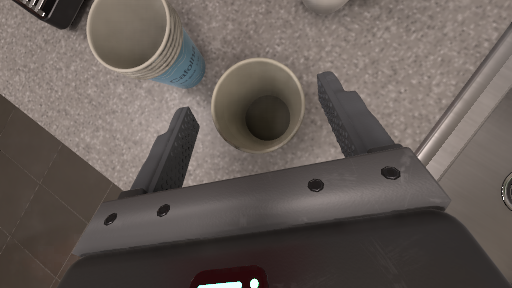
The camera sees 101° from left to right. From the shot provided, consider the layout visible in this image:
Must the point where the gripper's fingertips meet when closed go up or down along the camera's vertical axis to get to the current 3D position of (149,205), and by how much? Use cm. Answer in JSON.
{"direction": "down", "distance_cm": 5.1}

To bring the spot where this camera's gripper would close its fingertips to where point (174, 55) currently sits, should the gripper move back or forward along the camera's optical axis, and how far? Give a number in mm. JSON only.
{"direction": "forward", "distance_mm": 41}

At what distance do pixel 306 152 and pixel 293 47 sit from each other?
0.13 metres

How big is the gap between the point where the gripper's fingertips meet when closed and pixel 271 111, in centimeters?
11.0

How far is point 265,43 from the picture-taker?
264 millimetres

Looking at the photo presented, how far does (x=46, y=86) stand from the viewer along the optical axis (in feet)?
1.04

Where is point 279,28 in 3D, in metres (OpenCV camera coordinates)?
(0.029, -0.143, 0.262)

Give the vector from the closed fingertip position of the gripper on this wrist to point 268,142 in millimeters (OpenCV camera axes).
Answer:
(16, 28, 83)

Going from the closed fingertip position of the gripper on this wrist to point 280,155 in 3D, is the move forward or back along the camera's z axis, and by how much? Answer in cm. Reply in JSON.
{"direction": "forward", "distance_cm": 11.1}

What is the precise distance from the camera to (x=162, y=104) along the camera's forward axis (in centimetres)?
28.7

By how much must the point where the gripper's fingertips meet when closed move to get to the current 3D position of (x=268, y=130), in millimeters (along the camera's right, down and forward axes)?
(17, 13, 108)

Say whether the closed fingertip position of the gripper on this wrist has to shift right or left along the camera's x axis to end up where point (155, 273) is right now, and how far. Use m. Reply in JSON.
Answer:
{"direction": "left", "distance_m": 0.024}

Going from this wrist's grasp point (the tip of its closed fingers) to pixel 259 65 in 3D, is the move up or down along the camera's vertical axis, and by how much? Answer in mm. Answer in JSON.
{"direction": "up", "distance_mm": 37}

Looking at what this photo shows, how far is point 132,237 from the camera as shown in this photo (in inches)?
2.60

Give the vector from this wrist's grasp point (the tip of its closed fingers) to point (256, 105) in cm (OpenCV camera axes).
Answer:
(0.3, -1.8, 11.0)

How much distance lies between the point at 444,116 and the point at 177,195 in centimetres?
28.7

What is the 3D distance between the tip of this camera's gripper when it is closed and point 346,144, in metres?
0.07

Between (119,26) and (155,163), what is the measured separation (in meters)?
0.18

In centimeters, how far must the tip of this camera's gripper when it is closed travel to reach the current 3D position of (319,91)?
4.6

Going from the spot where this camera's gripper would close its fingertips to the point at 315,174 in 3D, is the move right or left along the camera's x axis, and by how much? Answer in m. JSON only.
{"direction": "right", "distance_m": 0.020}
